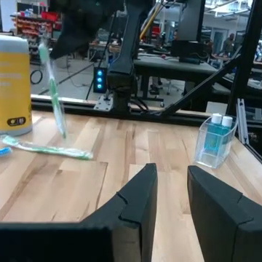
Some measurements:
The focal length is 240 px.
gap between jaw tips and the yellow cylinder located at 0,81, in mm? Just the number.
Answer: 446
